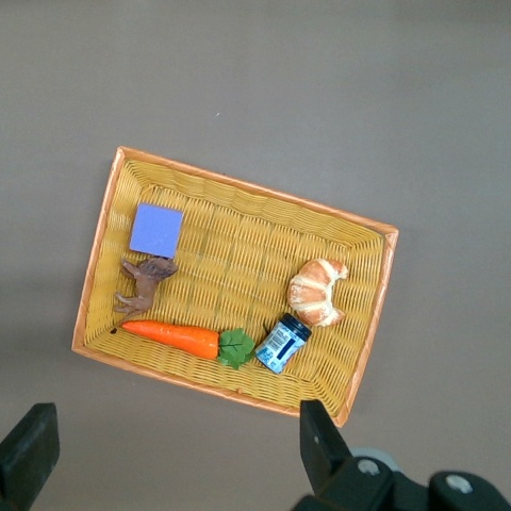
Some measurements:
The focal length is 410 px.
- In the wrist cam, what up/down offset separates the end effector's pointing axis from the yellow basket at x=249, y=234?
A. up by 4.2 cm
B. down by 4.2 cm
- A
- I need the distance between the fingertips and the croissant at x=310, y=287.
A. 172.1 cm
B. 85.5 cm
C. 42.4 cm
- C
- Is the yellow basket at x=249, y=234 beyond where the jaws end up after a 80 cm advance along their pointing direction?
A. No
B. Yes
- A
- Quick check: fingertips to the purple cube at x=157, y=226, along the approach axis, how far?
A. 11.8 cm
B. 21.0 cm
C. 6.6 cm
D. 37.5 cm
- D
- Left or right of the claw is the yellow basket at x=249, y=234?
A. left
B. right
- B
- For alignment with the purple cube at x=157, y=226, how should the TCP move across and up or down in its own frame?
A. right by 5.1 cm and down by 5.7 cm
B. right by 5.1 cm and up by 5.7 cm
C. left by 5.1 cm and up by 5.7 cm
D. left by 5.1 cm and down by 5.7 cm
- C
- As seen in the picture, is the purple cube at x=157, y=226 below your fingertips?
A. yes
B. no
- B
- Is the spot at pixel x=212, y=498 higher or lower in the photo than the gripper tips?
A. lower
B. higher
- A
